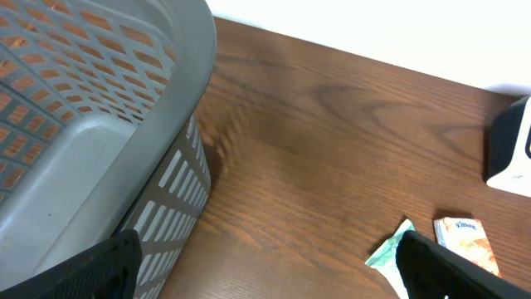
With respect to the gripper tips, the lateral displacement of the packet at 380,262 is six inches to the right.
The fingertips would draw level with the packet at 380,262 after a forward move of seven inches.
